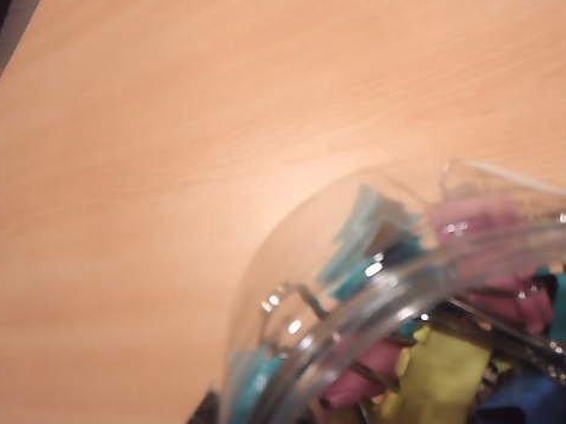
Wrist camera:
Compute the depth of pixel x=229, y=225 in camera coordinates.
Answer:
Looks like 30.1 cm.
Compute the depth of pixel x=205, y=358 in camera coordinates.
Answer:
Looks like 28.3 cm.
Compute the depth of pixel x=531, y=123 in camera coordinates.
Answer:
Looks like 21.3 cm.
Compute the depth of pixel x=199, y=240 in camera coordinates.
Answer:
Looks like 31.2 cm.
Compute the depth of pixel x=327, y=165 in camera coordinates.
Answer:
Looks like 27.1 cm.
Compute the depth of pixel x=142, y=318 in camera coordinates.
Answer:
Looks like 32.2 cm.
